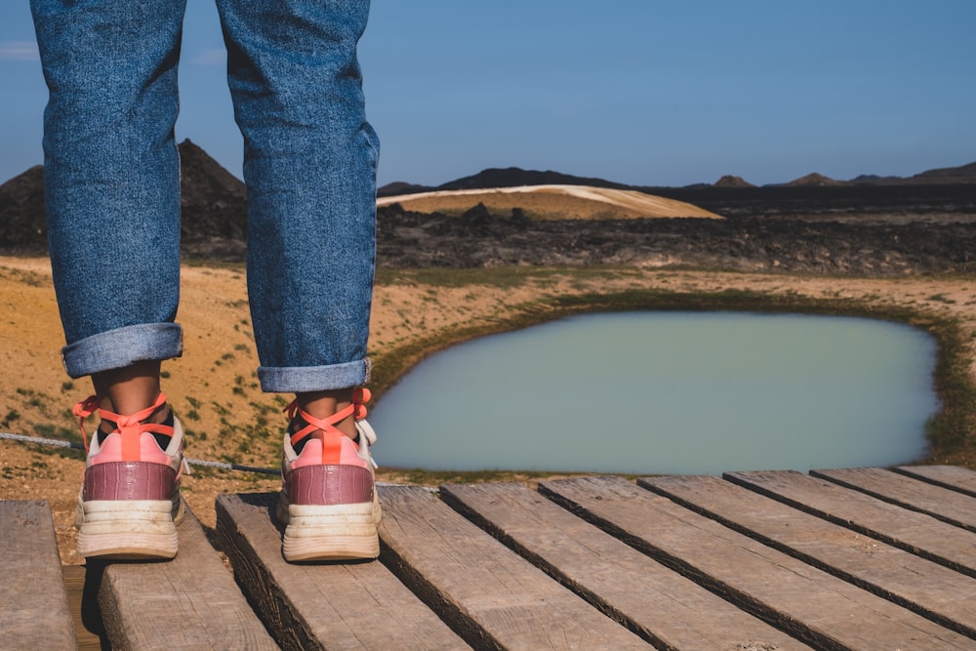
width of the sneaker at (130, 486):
0.08 meters.
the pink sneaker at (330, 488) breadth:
0.08 meters.
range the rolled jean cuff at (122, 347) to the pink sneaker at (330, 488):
0.21 meters.
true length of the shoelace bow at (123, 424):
0.09 meters.
